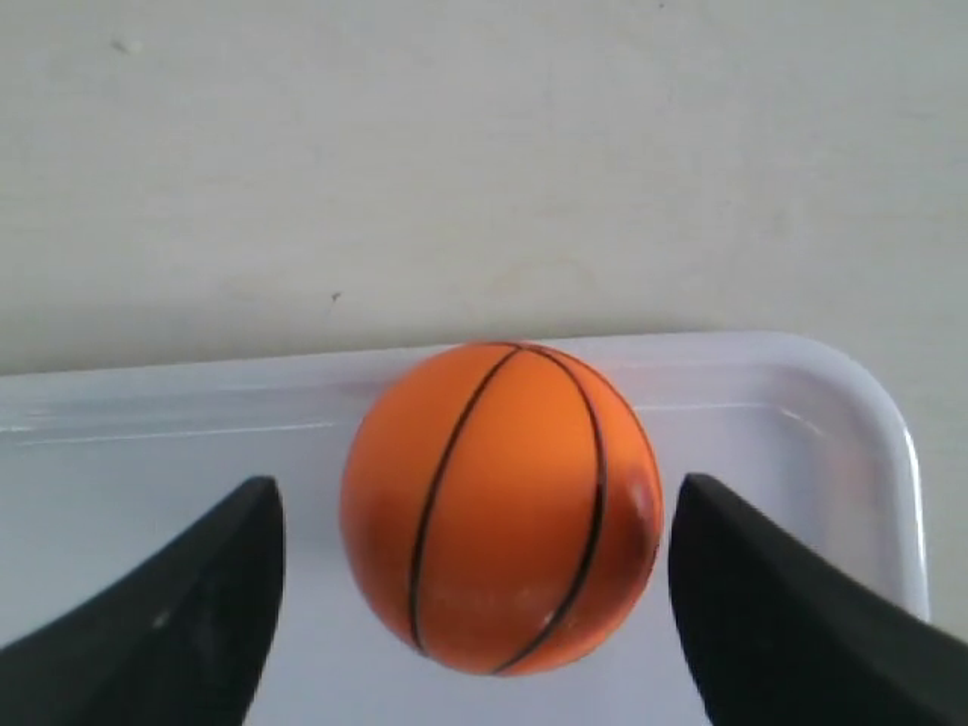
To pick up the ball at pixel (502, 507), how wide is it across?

5.4 cm

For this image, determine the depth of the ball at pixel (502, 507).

11.2 cm

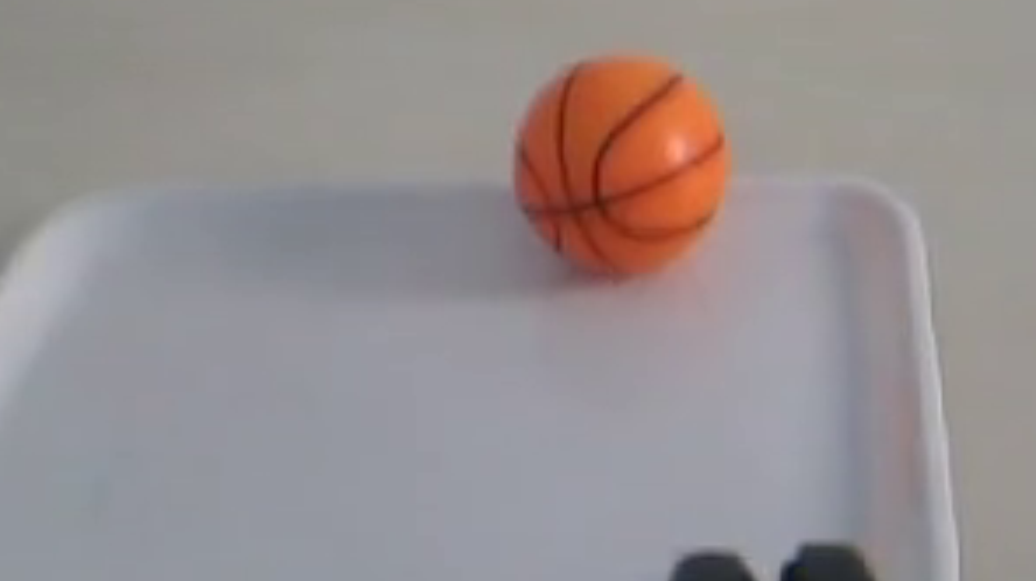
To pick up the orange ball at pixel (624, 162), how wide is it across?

5.9 cm

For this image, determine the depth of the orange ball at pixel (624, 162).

45.5 cm

